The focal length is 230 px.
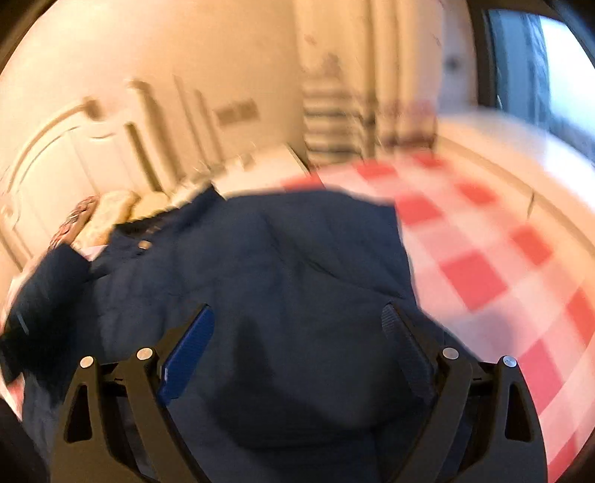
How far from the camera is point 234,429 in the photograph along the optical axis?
92 mm

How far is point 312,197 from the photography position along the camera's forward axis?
242 millimetres

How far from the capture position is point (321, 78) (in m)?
0.583

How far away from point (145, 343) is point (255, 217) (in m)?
0.153

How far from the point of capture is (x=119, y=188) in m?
0.857

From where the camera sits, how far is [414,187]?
28.3 centimetres

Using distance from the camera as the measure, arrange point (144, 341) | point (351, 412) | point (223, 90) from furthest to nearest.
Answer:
point (223, 90), point (144, 341), point (351, 412)

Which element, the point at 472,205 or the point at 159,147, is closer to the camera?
the point at 472,205

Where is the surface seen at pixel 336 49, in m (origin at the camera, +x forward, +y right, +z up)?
(0.509, 0.116, 0.579)

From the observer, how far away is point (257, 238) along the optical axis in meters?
0.201

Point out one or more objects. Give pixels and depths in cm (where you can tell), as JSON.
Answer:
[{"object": "pink checked bed sheet", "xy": [485, 260], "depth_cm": 17.1}, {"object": "window", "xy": [560, 72]}, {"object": "sleeve", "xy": [47, 294]}, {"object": "white headboard", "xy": [73, 155]}, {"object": "navy quilted jacket", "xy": [298, 241], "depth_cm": 19.0}, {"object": "striped curtain", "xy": [336, 117], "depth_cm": 64.4}]

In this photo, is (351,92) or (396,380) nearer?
(396,380)

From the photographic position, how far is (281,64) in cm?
76.3

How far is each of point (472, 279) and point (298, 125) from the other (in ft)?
3.223

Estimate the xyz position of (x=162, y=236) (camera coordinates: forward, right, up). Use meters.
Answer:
(0.253, -0.168, 0.006)

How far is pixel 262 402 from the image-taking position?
0.335 feet

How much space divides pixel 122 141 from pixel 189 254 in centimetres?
97.8

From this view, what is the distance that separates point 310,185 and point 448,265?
217 mm
